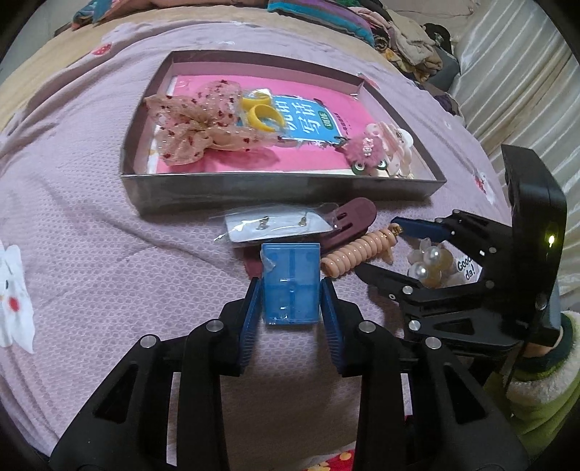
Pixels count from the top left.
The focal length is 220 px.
[request] Estimate the camera's range to the bed at (109, 254). In cm, please. Round it. Reply in plain English.
[reply] Depth: 11 centimeters.
[request] What's the z-distance of the blue box at (291, 284) from the camera (cm)? Round it. Reply in plain English.
[reply] Depth: 11 centimeters.
[request] Which has the lower depth value, the spot at (196, 400) or the spot at (471, 178)? Reply in plain English.
[reply] The spot at (196, 400), it seems.
[request] Depth comparison between the spot at (149, 397) and the spot at (322, 126): which is farther? Reply in plain English.
[reply] That's the spot at (322, 126).
[request] How far off is the spot at (187, 108) from whoever took this picture (cm)? Round it. Reply in plain English.
[reply] I'd estimate 14 centimeters.
[request] Checking: how far is the spot at (379, 361) from my camera right now (cm)? Round it. Reply in plain English.
[reply] Maybe 6 centimeters.
